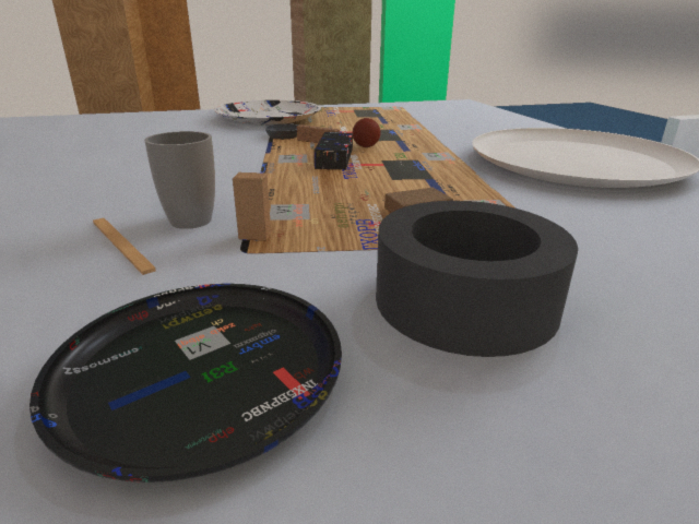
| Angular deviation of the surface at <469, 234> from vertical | 0 degrees |
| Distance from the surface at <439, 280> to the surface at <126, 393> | 163 mm |
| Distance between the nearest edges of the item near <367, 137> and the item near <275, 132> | 92 mm |
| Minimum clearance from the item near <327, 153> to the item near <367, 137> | 5 mm |
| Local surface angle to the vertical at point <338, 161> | 0 degrees |
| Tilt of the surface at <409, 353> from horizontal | 0 degrees |
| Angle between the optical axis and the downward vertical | 63 degrees |
